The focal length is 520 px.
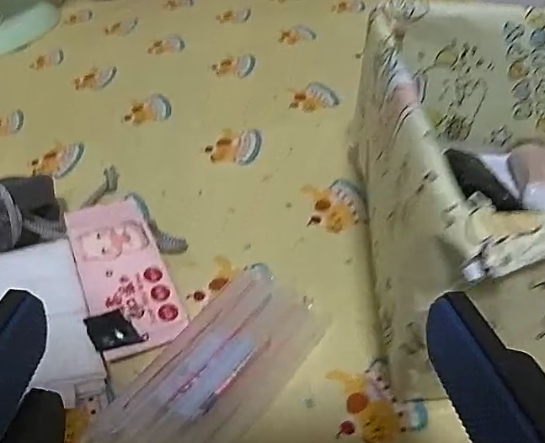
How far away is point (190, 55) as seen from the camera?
426 mm

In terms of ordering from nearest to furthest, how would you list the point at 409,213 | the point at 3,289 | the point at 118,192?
the point at 409,213 → the point at 3,289 → the point at 118,192

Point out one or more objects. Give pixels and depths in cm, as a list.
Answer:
- table [156,98]: 37.2 cm

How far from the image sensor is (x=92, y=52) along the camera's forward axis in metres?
0.445

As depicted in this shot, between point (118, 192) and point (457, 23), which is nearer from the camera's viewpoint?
point (457, 23)

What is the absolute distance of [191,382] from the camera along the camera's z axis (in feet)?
0.625

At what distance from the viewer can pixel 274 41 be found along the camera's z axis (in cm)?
43.7

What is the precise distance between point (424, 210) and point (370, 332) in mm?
95

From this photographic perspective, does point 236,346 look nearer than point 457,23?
Yes

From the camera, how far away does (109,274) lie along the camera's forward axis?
229 mm

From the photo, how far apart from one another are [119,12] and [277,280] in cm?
41.6

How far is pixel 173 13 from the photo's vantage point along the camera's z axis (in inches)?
19.89

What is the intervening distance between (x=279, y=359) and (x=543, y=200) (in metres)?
0.153

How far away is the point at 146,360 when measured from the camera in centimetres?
21.1

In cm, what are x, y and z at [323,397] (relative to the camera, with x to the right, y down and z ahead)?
(2.1, 6.9, 19.5)

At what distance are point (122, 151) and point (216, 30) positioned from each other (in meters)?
0.197

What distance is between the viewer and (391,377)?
0.199 meters

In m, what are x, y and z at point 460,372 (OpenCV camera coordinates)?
(0.037, 0.030, 0.095)
